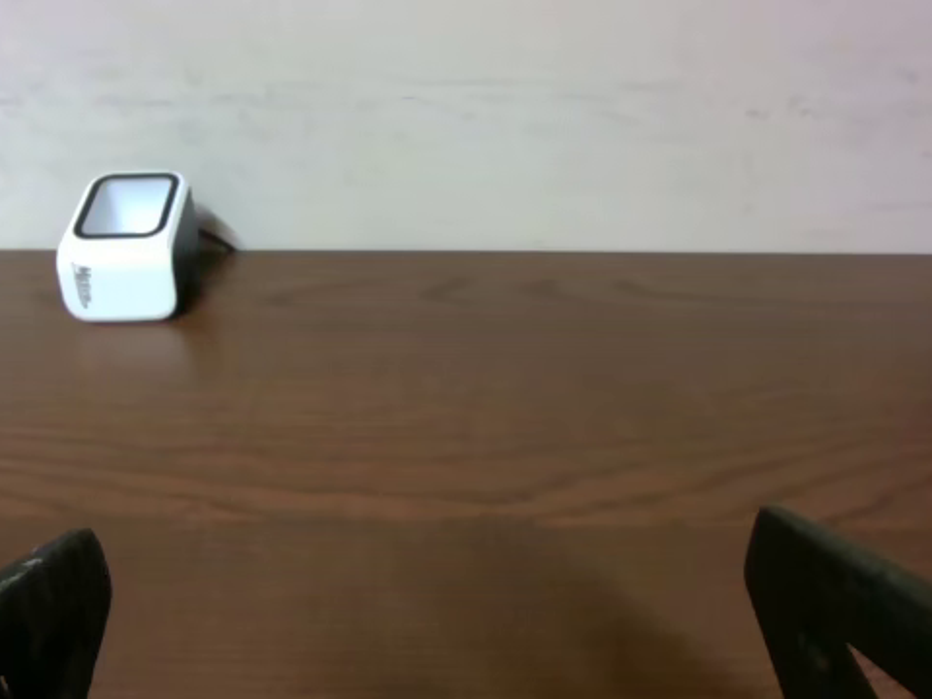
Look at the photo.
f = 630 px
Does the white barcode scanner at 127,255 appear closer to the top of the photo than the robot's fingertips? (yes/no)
yes

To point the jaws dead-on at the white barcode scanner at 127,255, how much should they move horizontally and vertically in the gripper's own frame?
left 0.215 m, then down 0.061 m

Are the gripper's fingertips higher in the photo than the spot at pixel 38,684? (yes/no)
yes

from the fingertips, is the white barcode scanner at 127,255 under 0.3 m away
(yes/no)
no

